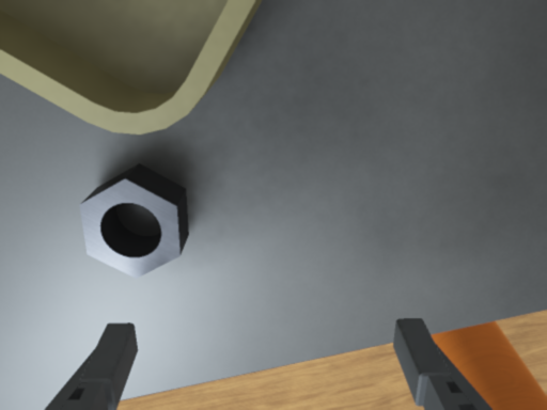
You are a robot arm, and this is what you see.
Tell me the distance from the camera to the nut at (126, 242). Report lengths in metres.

0.136

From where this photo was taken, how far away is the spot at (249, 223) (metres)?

0.141

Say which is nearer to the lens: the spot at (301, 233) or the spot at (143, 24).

spot at (143, 24)

